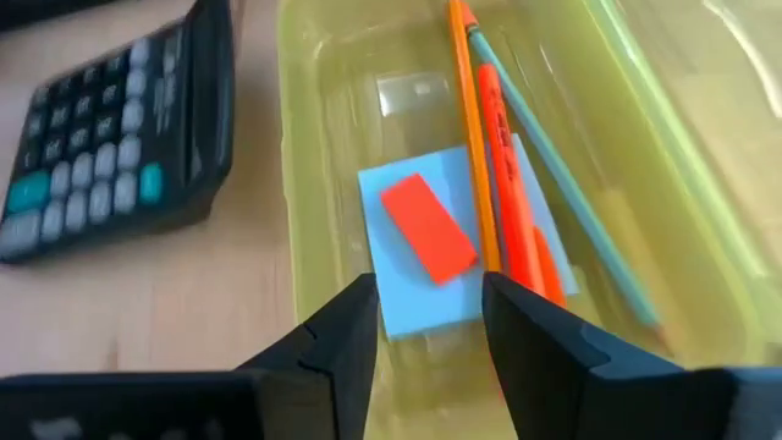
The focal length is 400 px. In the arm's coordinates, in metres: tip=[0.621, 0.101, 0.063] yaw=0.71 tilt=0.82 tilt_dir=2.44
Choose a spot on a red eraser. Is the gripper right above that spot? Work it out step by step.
Red eraser: pixel (427, 226)
Going straight down, the gripper lands at: (447, 322)
Error right in the image ≈ -0.006 m
Error up in the image ≈ 0.037 m
Image right, in the arm's axes = (cos(yaw), sin(yaw)) = (cos(0.71), sin(0.71)) = (0.758, 0.652)
Image up, in the arm's axes = (-sin(yaw), cos(yaw)) = (-0.652, 0.758)
Move = error right · image right + error up · image up = -0.006 · (0.758, 0.652) + 0.037 · (-0.652, 0.758) = (-0.029, 0.024) m
Goal = tip + move = (0.621, 0.101) + (-0.029, 0.024) = (0.592, 0.125) m
Length of the move = √((-0.029)² + 0.024²) = 0.038 m
Lined up (within 0.02 m)? 0.038 ≥ 0.02, so no
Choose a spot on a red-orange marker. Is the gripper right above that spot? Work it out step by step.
Red-orange marker: pixel (513, 209)
Going straight down, the gripper lands at: (447, 322)
Error right in the image ≈ 0.027 m
Error up in the image ≈ 0.040 m
Image right, in the arm's axes = (cos(yaw), sin(yaw)) = (cos(0.71), sin(0.71)) = (0.758, 0.652)
Image up, in the arm's axes = (-sin(yaw), cos(yaw)) = (-0.652, 0.758)
Move = error right · image right + error up · image up = 0.027 · (0.758, 0.652) + 0.040 · (-0.652, 0.758) = (-0.006, 0.048) m
Goal = tip + move = (0.621, 0.101) + (-0.006, 0.048) = (0.615, 0.149) m
Length of the move = √((-0.006)² + 0.048²) = 0.048 m
Lined up (within 0.02 m)? 0.048 ≥ 0.02, so no
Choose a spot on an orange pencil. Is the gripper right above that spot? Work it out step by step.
Orange pencil: pixel (471, 110)
Going straight down, the gripper lands at: (447, 322)
Error right in the image ≈ 0.015 m
Error up in the image ≈ 0.091 m
Image right, in the arm's axes = (cos(yaw), sin(yaw)) = (cos(0.71), sin(0.71)) = (0.758, 0.652)
Image up, in the arm's axes = (-sin(yaw), cos(yaw)) = (-0.652, 0.758)
Move = error right · image right + error up · image up = 0.015 · (0.758, 0.652) + 0.091 · (-0.652, 0.758) = (-0.048, 0.079) m
Goal = tip + move = (0.621, 0.101) + (-0.048, 0.079) = (0.573, 0.180) m
Length of the move = √((-0.048)² + 0.079²) = 0.092 m
Lined up (within 0.02 m)? 0.092 ≥ 0.02, so no
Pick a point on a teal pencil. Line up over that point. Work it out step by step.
Teal pencil: pixel (562, 183)
Going straight down, the gripper lands at: (447, 322)
Error right in the image ≈ 0.050 m
Error up in the image ≈ 0.056 m
Image right, in the arm's axes = (cos(yaw), sin(yaw)) = (cos(0.71), sin(0.71)) = (0.758, 0.652)
Image up, in the arm's axes = (-sin(yaw), cos(yaw)) = (-0.652, 0.758)
Move = error right · image right + error up · image up = 0.050 · (0.758, 0.652) + 0.056 · (-0.652, 0.758) = (0.001, 0.075) m
Goal = tip + move = (0.621, 0.101) + (0.001, 0.075) = (0.622, 0.176) m
Length of the move = √(0.001² + 0.075²) = 0.075 m
Lined up already (within 0.02 m)? 0.075 ≥ 0.02, so no
